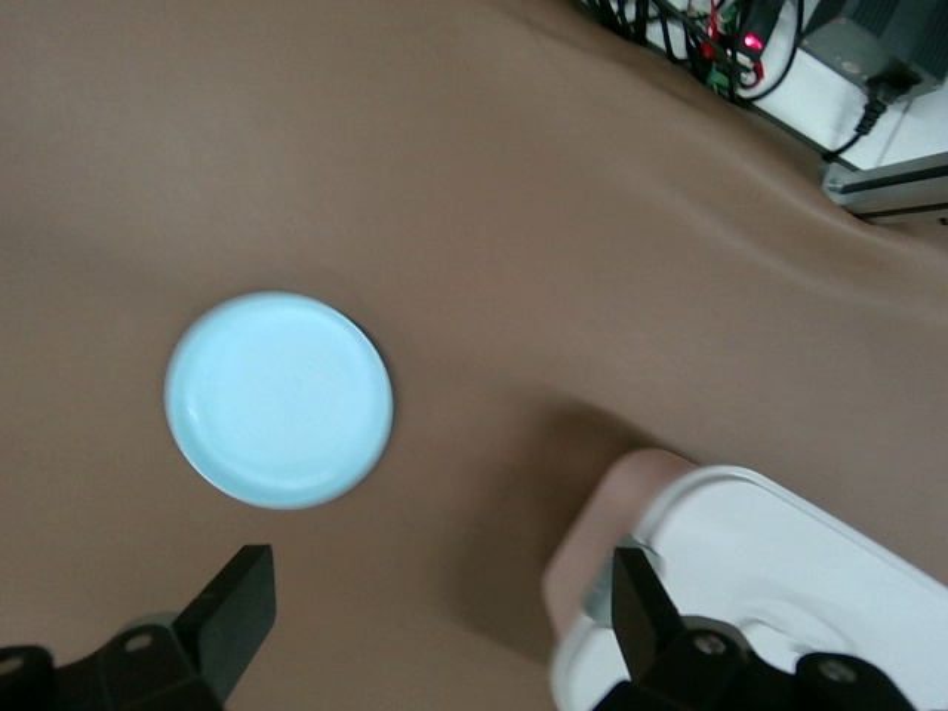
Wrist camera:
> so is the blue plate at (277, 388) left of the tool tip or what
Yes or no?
yes
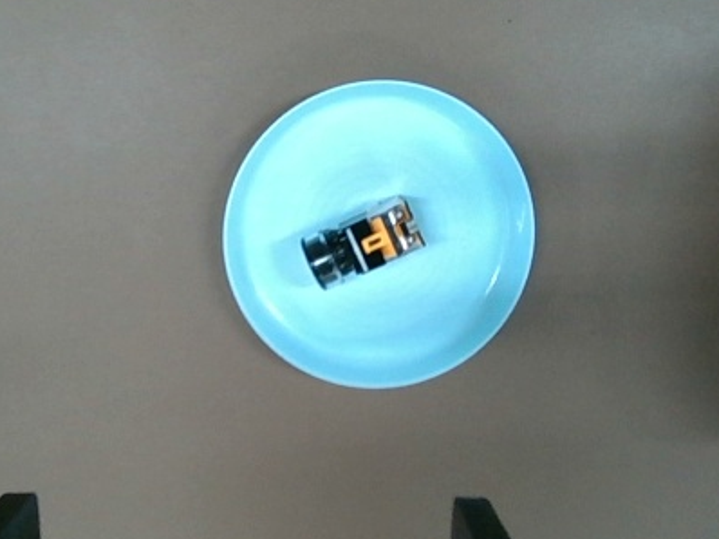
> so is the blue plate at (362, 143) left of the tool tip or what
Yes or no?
no
